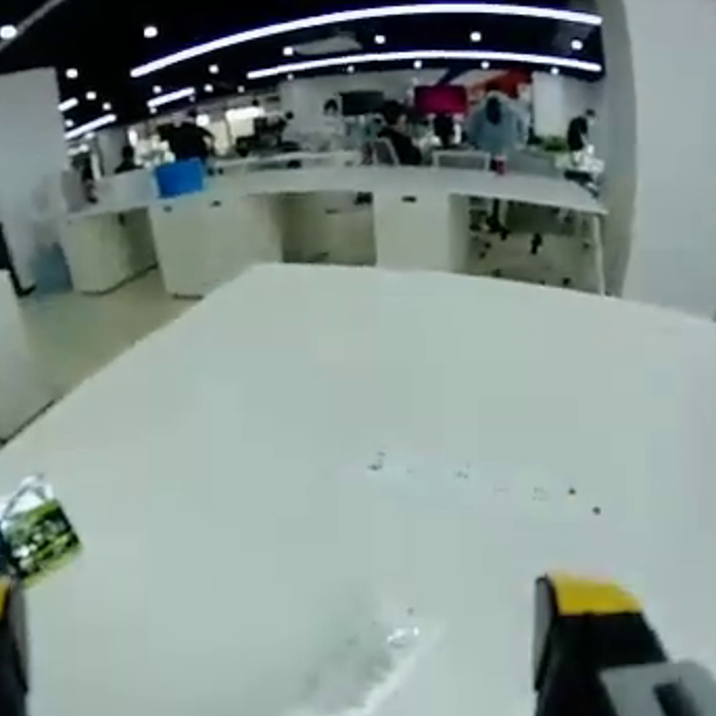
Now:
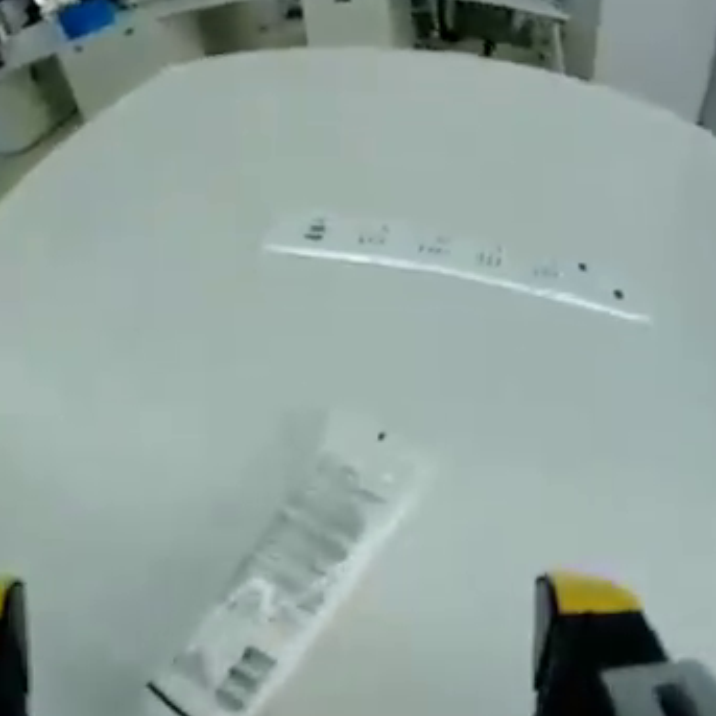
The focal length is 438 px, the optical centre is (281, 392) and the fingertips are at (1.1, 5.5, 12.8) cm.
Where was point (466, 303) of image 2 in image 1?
[481, 521]
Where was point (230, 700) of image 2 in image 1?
out of view
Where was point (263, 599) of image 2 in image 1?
[325, 700]
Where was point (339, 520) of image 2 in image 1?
[377, 659]
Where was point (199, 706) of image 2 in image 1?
out of view
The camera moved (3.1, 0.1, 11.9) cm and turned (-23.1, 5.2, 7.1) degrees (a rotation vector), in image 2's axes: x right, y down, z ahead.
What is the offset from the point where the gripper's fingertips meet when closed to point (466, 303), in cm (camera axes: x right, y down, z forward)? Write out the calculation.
Match in image 1: (481, 521)
Lens distortion: too large to triangulate
Estimated depth ≈ 24.8 cm
Right of the camera ≈ 11.4 cm
Down from the camera ≈ -5.4 cm
Offset = (right, down, depth) − fingertips = (11.4, -5.4, 24.8) − (1.1, 5.5, 12.8) = (10.3, -10.9, 12.0) cm
Would the fingertips close on that exact spot? no
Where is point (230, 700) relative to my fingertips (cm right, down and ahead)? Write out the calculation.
Match in image 1: out of view, so can't triangulate
Estimated depth ≈ 13.8 cm
Right of the camera ≈ -2.0 cm
Down from the camera ≈ 11.9 cm
Offset = (right, down, depth) − fingertips = (-2.0, 11.9, 13.8) − (1.1, 5.5, 12.8) = (-3.1, 6.4, 1.0) cm
Would the fingertips close on that exact spot? no
